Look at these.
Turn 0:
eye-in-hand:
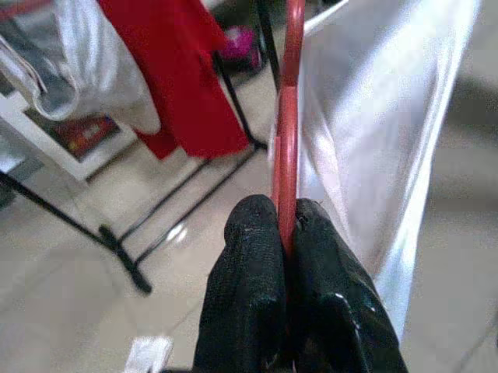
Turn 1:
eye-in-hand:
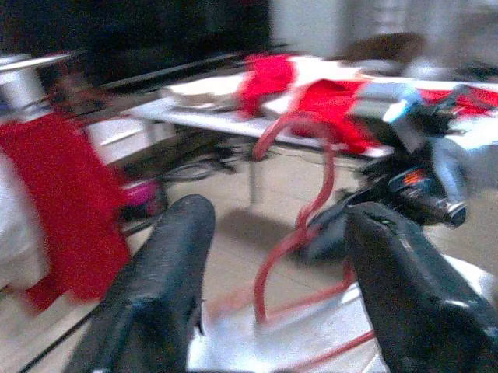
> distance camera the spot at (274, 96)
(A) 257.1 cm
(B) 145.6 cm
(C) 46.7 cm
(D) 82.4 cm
(D) 82.4 cm
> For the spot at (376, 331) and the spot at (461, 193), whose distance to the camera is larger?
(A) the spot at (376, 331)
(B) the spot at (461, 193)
(B) the spot at (461, 193)
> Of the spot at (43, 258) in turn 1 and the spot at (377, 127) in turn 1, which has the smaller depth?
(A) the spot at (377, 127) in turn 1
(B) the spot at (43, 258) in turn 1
(A) the spot at (377, 127) in turn 1
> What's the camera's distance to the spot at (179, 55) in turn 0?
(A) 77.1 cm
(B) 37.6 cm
(A) 77.1 cm
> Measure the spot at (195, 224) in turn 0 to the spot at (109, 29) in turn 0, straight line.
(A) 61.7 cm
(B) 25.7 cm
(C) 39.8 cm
(A) 61.7 cm
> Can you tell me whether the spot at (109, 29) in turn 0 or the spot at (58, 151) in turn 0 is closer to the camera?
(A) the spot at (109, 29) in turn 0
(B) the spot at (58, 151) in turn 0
(A) the spot at (109, 29) in turn 0
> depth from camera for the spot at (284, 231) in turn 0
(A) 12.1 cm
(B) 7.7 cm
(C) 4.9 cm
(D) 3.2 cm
(B) 7.7 cm
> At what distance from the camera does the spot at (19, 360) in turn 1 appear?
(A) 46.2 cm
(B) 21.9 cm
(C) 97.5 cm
(C) 97.5 cm
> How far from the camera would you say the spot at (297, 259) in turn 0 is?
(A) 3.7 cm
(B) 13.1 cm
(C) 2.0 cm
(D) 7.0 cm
(D) 7.0 cm
